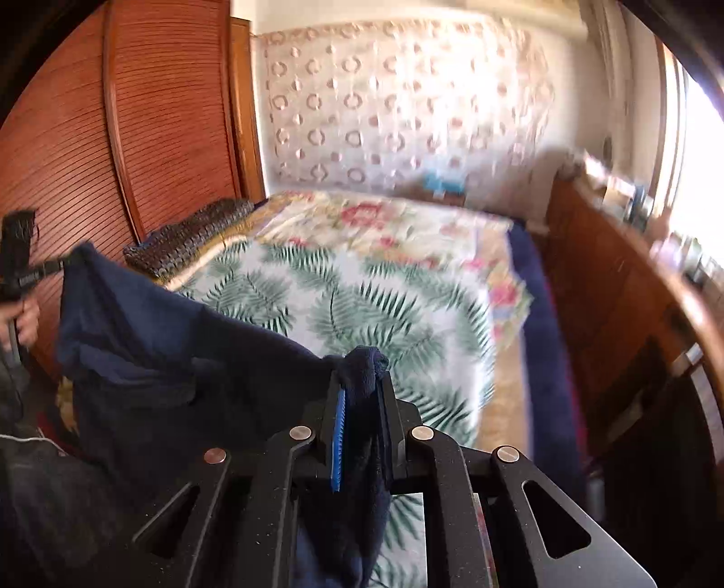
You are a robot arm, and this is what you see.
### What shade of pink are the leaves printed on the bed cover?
They're green, not pink.

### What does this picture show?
A gripper holds a dark blue cloth in front of a bed with patterned covers, in a bedroom with reddish-brown wooden panels on the left and a bright window on the right.

### is the fern-print cover at (344, 317) behind the point at (225, 168) depth-wise
(yes/no)
No.

### What's the camera depth reading for the point at (334, 469)? Answer in a sentence.
I'd estimate 6.7cm.

### depth from camera for the floral quilt at (385, 222)
Answer in a sentence.
The depth is 126.0cm.

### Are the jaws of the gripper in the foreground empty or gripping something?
Gripping dark cloth

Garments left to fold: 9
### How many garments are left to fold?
9 garments

### how far away is the bed at (362, 290) from the point at (225, 168)
Tell me briefly.
Looks like 126.7cm.

